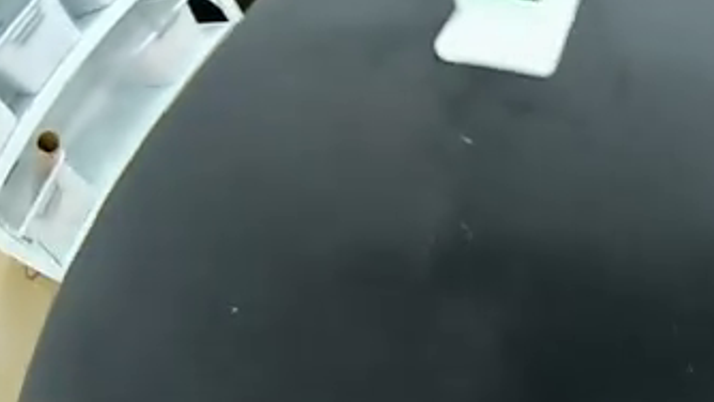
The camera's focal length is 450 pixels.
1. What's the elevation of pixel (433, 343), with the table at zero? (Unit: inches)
0.0 in
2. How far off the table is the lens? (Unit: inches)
7.9 in
